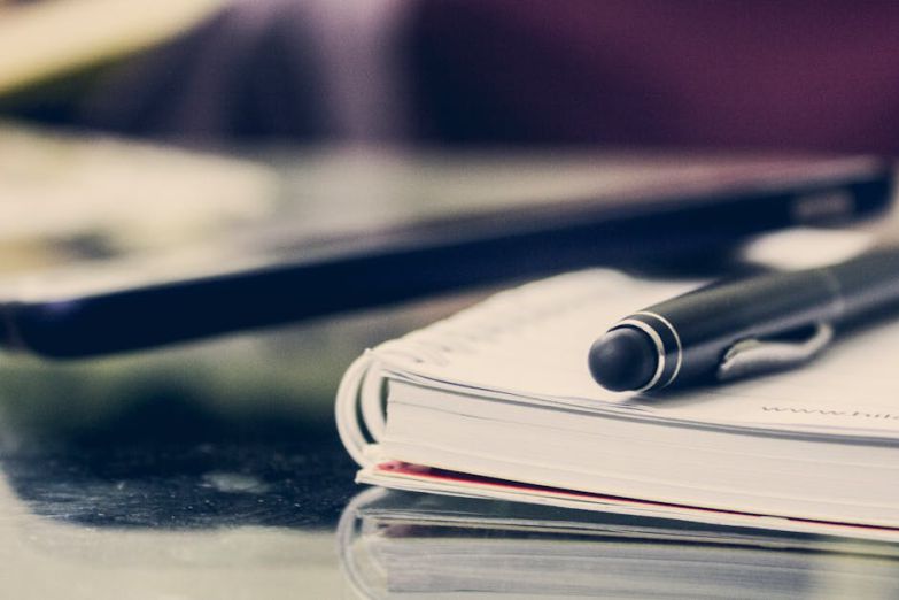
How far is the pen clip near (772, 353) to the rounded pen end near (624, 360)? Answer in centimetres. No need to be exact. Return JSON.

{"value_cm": 3}

